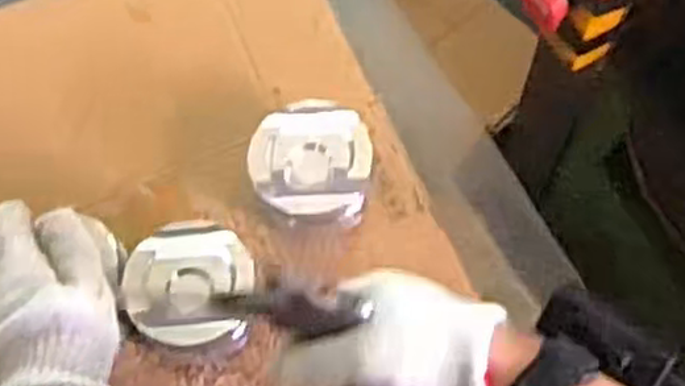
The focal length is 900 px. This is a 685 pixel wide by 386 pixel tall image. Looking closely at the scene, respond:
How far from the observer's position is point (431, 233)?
646 mm

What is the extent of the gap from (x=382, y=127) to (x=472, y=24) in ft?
3.735

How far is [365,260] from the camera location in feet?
2.099

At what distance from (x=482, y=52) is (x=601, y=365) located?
4.469 feet

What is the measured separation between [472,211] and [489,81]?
114.3 cm

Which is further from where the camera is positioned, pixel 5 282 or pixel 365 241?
pixel 365 241

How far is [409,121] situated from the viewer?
0.682 meters

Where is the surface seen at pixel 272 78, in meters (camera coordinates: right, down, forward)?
(-0.054, -0.087, 0.692)

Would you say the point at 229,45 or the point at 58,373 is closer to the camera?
the point at 58,373

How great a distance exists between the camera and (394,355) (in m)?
0.449

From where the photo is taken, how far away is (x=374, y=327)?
17.90 inches

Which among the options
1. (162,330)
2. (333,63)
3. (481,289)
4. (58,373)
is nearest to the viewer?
(58,373)

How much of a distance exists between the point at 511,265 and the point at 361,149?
5.31 inches

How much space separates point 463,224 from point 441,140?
2.68 inches

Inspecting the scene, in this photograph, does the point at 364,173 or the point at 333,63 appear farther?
the point at 333,63

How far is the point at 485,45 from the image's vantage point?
68.93 inches

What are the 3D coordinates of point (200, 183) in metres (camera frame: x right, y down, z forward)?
(-0.103, -0.007, 0.656)

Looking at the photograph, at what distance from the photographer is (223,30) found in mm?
705

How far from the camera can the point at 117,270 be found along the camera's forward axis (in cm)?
58.7

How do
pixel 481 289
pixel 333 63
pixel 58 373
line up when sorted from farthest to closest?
pixel 333 63
pixel 481 289
pixel 58 373

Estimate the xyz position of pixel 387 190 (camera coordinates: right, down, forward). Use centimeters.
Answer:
(3.3, -0.2, 65.5)

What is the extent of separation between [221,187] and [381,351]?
0.802 ft

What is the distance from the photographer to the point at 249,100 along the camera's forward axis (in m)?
0.686
